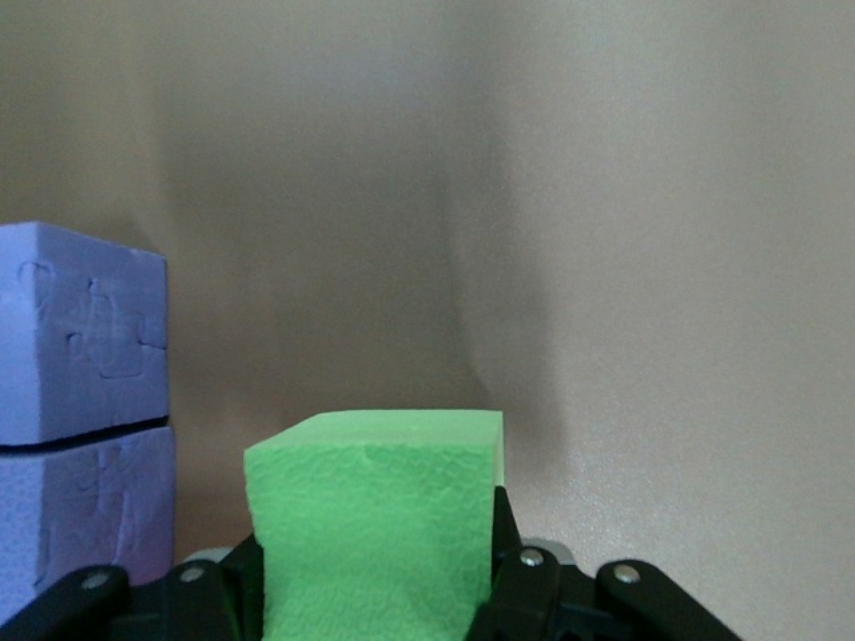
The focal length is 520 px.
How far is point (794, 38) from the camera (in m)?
0.184
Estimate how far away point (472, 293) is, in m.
0.189
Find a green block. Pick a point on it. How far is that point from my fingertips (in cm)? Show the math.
Where the fingertips would meet: at (396, 510), depth ≈ 16.4 cm
Green block: at (372, 501), depth ≈ 11.5 cm
Forward = object depth - fingertip depth = 11.5 - 16.4 = -4.9 cm
Right of the fingertips ≈ -0.2 cm
Down from the fingertips ≈ -2.0 cm
Straight-line distance = √(forward² + right² + down²) = √((-4.9)² + (-0.2)² + (-2.0)²) = 5.3 cm
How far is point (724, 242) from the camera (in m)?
0.181
